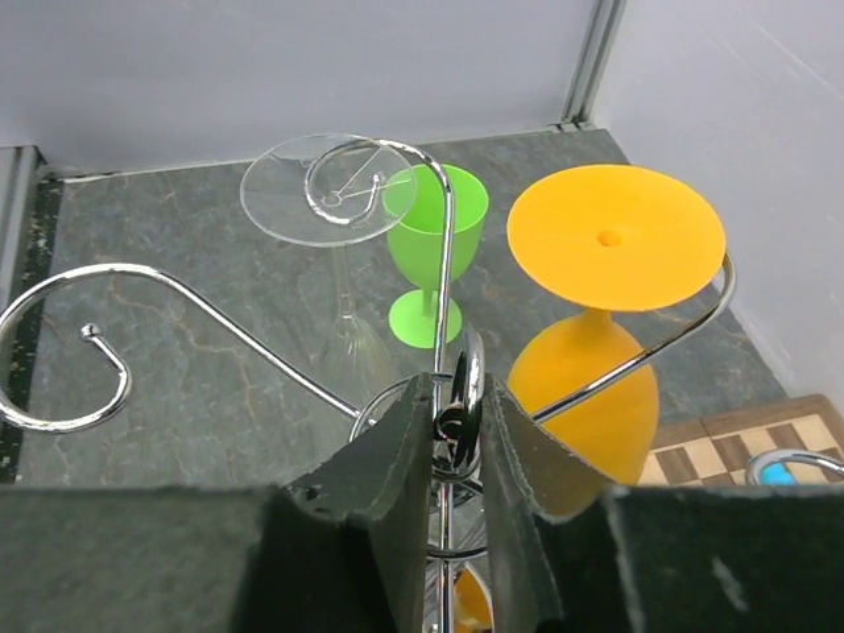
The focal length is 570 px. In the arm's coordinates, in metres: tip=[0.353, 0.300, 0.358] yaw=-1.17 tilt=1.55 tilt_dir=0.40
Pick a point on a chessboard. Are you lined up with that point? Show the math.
Chessboard: at (703, 449)
Spot straight below the gripper: (395, 627)
Offset right in the picture ≈ 0.262 m
Offset up in the picture ≈ 0.143 m
Picture right, in the arm's axes = (cos(yaw), sin(yaw)) = (cos(-1.17), sin(-1.17)) = (0.390, -0.921)
Picture up, in the arm's axes = (-sin(yaw), cos(yaw)) = (0.921, 0.390)
Move = offset right × picture right + offset up × picture up = 0.262 × (0.390, -0.921) + 0.143 × (0.921, 0.390) = (0.234, -0.186) m
New position = tip + move = (0.353, 0.300) + (0.234, -0.186) = (0.587, 0.114) m
Distance to move = √(0.234² + (-0.186)²) = 0.299 m
Lined up (within 0.02 m)? 0.299 ≥ 0.02, so no
